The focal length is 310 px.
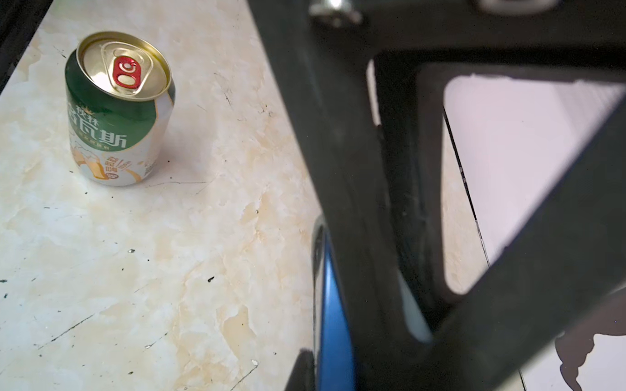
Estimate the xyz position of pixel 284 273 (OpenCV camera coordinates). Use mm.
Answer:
(-30, 81, 345)

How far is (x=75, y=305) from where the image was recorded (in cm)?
24.5

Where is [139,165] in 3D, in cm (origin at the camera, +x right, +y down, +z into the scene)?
(-14.6, -2.4, 27.1)

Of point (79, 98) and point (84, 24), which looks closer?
point (79, 98)

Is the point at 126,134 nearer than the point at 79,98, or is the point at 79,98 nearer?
the point at 79,98

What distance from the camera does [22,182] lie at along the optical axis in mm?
260

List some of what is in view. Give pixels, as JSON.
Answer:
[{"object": "deep blue phone", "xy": [336, 319]}]

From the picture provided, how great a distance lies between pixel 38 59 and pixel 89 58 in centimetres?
14.9

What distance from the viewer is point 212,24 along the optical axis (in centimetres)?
44.4

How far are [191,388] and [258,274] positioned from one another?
0.107 metres

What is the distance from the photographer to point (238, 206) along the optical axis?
349mm

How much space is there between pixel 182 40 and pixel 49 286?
29.7 cm

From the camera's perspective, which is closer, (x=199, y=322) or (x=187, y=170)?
(x=199, y=322)

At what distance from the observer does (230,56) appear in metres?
0.438

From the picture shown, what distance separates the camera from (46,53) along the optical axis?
31.1 centimetres

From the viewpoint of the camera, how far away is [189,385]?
26.0 cm

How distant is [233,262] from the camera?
320 millimetres

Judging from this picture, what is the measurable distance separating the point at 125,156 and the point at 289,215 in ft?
0.595
